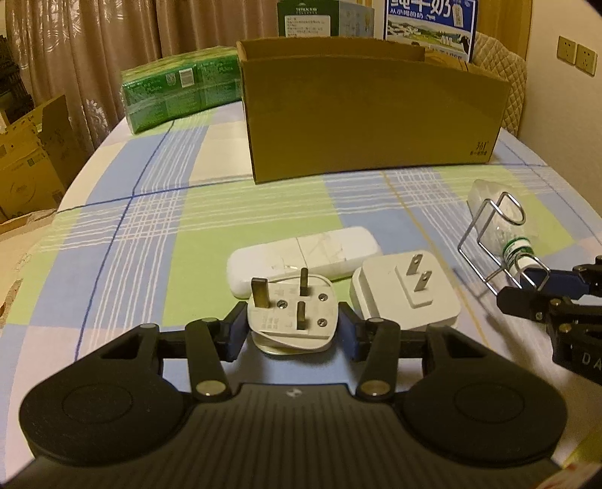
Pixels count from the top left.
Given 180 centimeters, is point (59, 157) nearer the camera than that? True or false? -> True
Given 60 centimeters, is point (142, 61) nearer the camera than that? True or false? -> False
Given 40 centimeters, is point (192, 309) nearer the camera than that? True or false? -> True
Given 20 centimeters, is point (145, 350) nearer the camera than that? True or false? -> True
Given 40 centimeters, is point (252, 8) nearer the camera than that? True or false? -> False
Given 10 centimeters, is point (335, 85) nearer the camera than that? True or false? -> False
